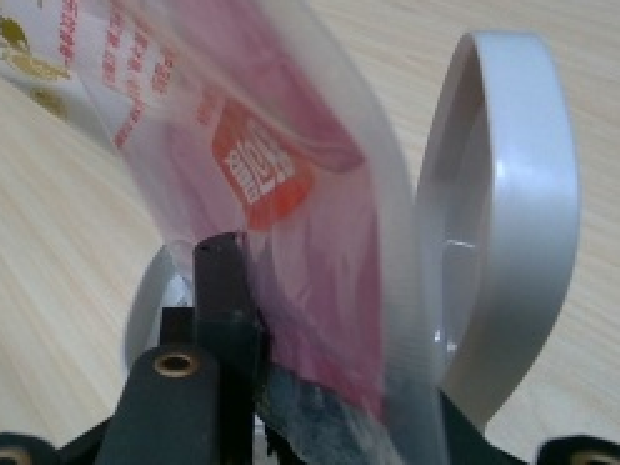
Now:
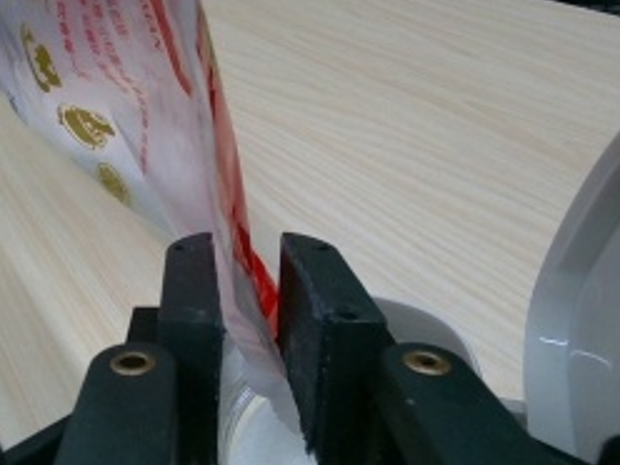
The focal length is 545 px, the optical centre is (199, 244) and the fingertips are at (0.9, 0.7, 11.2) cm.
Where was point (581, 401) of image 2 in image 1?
[451, 283]
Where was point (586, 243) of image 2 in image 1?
[447, 158]
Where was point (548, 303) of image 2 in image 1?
[428, 208]
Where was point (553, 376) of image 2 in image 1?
[432, 266]
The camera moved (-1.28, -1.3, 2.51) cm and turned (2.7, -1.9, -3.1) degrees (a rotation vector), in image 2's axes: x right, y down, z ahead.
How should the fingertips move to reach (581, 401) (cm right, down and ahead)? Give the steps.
Match in image 1: (451, 283)
Lens distortion: small
Corrected for the turn = (451, 283) rotated by (-2.7, 1.9, 3.1) degrees = (471, 324)
Disparity in x = 471 - 581 = -110 px
Pixels from centre = 471 - 199 = 272 px
Depth = (focal length × move right - pixels from centre × move ahead) / disparity = (545 × (-1.28) - 272 × 2.51) / (-110) = (-697.6 - 682.72) / (-110) = -1380.32 / (-110) = 12.5 cm
Right of the camera = (x - centre x) × depth / focal length = (581 - 199) × 12.5 / 545 = 8.8 cm
Down from the camera = (y - centre y) × depth / focal length = (401 - 244) × 12.5 / 545 = 3.6 cm
Offset = (right, down, depth) - fingertips = (8.8, 3.6, 12.5) - (0.9, 0.7, 11.2) = (7.9, 2.9, 1.3) cm
Would closing now pinch that exact spot? no
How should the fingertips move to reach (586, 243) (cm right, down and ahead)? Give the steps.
Match in image 1: (447, 158)
Lens distortion: small
Corrected for the turn = (447, 158) rotated by (-2.7, 1.9, 3.1) degrees = (471, 197)
Disparity in x = 471 - 586 = -115 px
Pixels from centre = 471 - 199 = 272 px
Depth = (focal length × move right - pixels from centre × move ahead) / disparity = (545 × (-1.28) - 272 × 2.51) / (-115) = (-697.6 - 682.72) / (-115) = -1380.32 / (-115) = 12.0 cm
Right of the camera = (x - centre x) × depth / focal length = (586 - 199) × 12.0 / 545 = 8.5 cm
Down from the camera = (y - centre y) × depth / focal length = (243 - 244) × 12.0 / 545 = 0.0 cm
Offset = (right, down, depth) - fingertips = (8.5, 0.0, 12.0) - (0.9, 0.7, 11.2) = (7.6, -0.7, 0.8) cm
Would closing now pinch that exact spot? no
